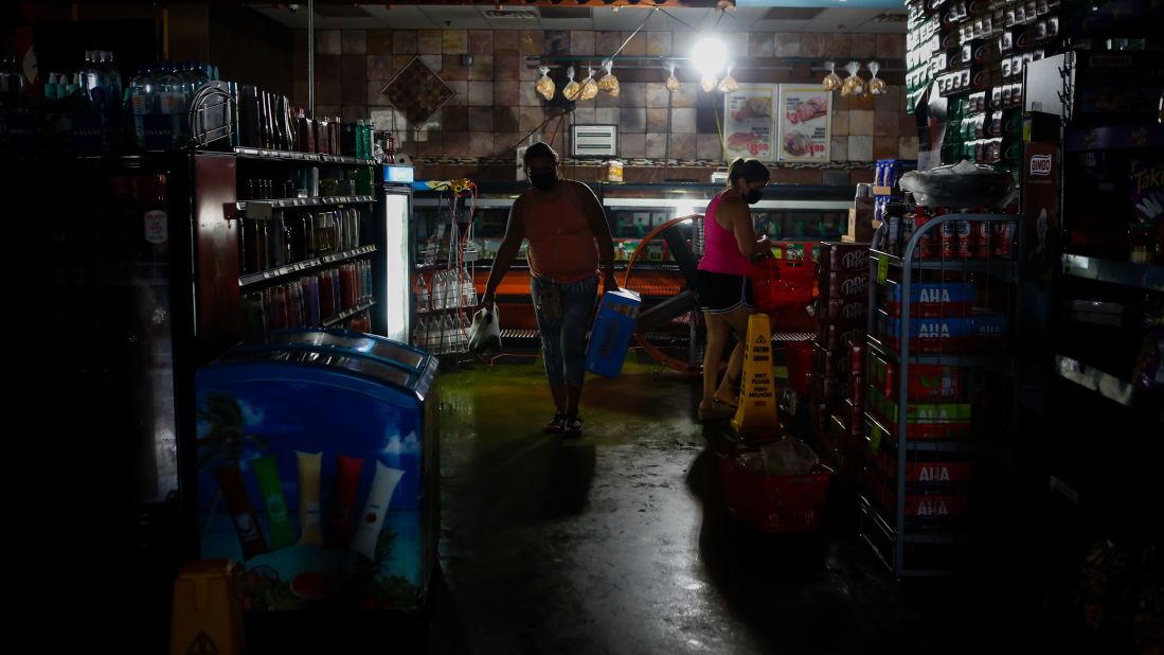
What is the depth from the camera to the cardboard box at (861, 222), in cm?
660.9
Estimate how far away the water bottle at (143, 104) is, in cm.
403.5
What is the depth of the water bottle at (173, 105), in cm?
403.9
